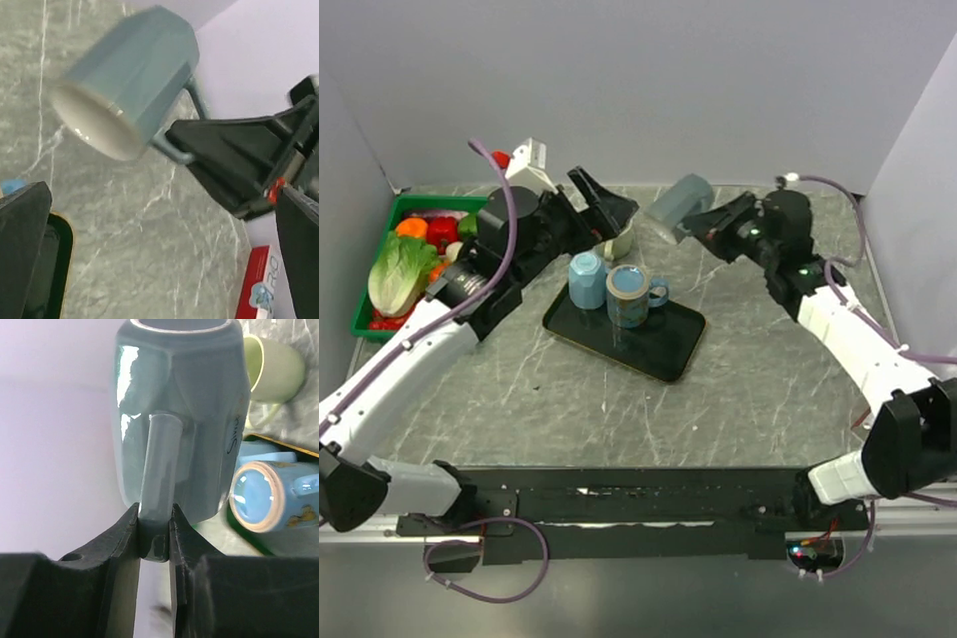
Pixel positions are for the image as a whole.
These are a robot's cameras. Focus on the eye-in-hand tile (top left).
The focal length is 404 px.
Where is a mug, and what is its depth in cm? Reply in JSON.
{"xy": [132, 88], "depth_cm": 27.4}
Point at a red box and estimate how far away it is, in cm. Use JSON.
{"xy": [258, 298], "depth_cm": 69.8}
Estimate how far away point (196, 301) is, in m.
0.646
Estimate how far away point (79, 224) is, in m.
0.546
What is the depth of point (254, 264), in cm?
75.8
